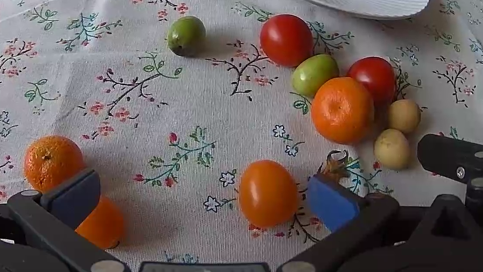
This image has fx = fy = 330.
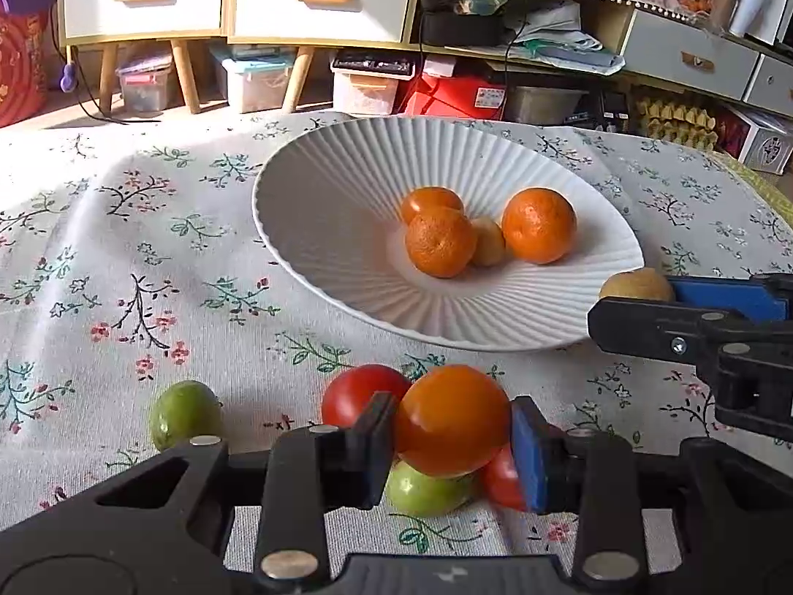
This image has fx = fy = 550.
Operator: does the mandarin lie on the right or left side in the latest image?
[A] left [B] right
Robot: [B] right
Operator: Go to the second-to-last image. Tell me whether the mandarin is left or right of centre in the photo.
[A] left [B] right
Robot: [A] left
